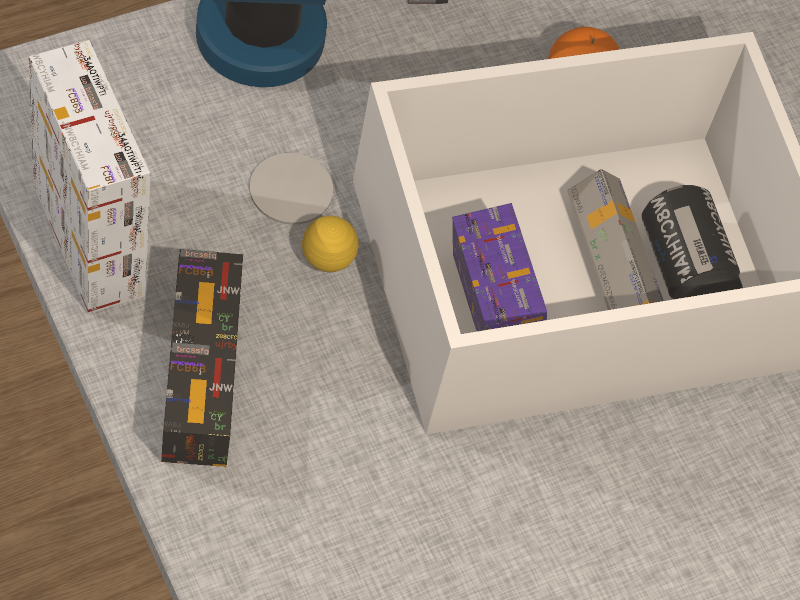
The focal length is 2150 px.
[request] How far off is the box at (202,358) from whoever took this picture (centimetres)?
[reply] Its depth is about 202 centimetres.
[request] How far from the camera would you say the jar at (690,242) is (centimetres)?
[reply] Around 214 centimetres.
[request] Estimate the true distance between the box at (202,358) and the point at (763,187). Give it in centimetres.
[reply] ~60 centimetres
[request] How far back from the lens is the coaster at (291,188) (centimetres)?
[reply] The coaster at (291,188) sits about 220 centimetres away.
[request] Does the camera see the point at (79,448) from a shorter distance than the point at (267,191)?
[reply] No
[request] depth from camera for the point at (763,187)
Give it in centimetres.
[reply] The camera is 217 centimetres from the point at (763,187).
